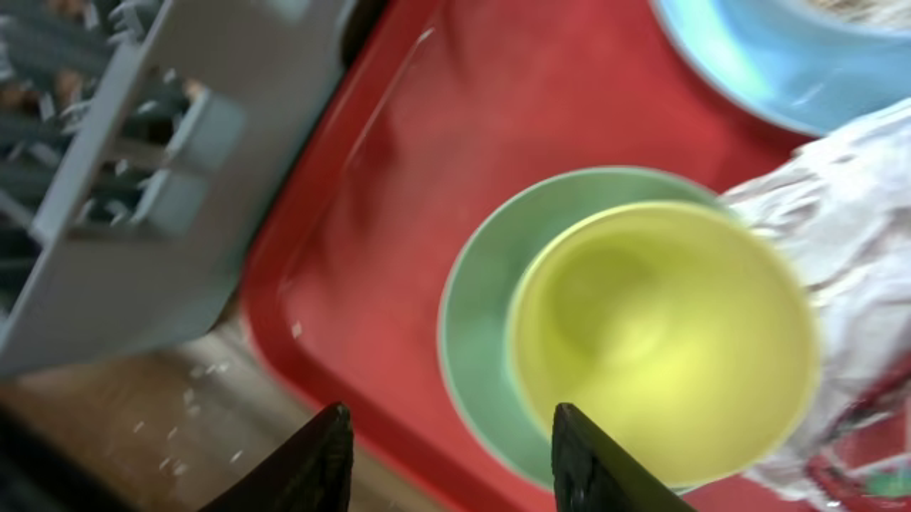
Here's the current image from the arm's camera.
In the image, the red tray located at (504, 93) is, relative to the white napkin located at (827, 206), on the left.
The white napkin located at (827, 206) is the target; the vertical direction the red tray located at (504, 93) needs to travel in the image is down.
